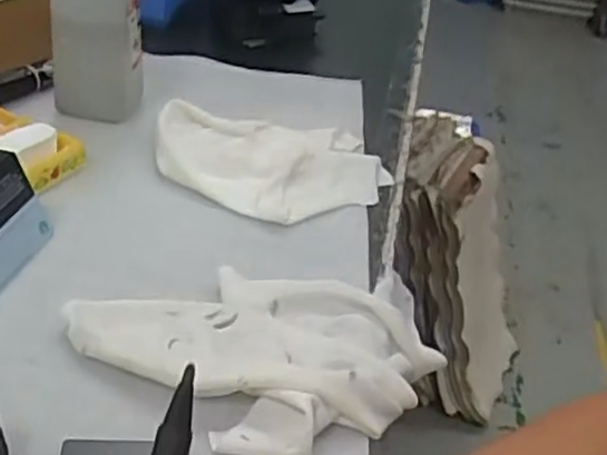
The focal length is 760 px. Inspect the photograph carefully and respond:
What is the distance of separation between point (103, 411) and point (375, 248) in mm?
199

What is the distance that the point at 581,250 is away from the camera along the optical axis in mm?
1986

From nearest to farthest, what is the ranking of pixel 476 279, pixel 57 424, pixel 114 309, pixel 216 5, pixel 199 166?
pixel 57 424
pixel 114 309
pixel 199 166
pixel 216 5
pixel 476 279

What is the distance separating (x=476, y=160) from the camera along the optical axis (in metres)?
1.31

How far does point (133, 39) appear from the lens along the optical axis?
1.718 feet

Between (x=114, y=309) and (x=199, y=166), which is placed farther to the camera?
(x=199, y=166)

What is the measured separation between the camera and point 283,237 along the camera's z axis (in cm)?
44.9

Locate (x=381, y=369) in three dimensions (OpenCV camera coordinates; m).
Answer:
(0.037, 0.068, 0.363)

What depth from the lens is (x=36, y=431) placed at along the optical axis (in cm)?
31.6

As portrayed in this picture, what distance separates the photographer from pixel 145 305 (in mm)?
367

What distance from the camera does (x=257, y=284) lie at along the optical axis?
40.7cm

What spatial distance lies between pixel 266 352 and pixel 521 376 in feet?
4.08

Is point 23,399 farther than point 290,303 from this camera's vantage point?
No

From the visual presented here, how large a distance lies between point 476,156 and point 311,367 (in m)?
1.03

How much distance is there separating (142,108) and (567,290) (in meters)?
1.44

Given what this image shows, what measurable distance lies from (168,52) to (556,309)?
1299 millimetres

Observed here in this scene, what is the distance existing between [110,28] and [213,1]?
0.18 meters

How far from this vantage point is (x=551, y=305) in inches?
67.55

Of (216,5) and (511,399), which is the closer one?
(216,5)

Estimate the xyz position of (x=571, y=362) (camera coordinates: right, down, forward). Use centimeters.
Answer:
(52.6, 26.6, 152.7)

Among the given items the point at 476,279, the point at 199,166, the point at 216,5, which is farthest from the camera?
the point at 476,279

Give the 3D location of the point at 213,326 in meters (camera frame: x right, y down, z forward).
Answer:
(-0.043, 0.048, 0.362)

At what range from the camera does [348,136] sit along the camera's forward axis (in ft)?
1.83
